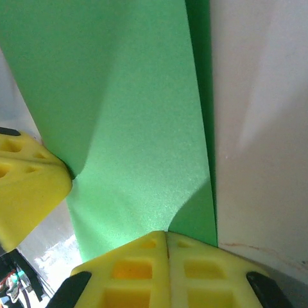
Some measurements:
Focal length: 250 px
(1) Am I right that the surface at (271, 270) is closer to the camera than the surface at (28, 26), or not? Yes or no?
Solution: yes
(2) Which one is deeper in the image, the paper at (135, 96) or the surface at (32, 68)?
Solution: the surface at (32, 68)
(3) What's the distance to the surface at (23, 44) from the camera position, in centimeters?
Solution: 10.6cm
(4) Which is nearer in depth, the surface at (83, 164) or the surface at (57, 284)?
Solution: the surface at (83, 164)
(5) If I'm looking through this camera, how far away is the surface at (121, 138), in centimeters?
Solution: 8.5cm
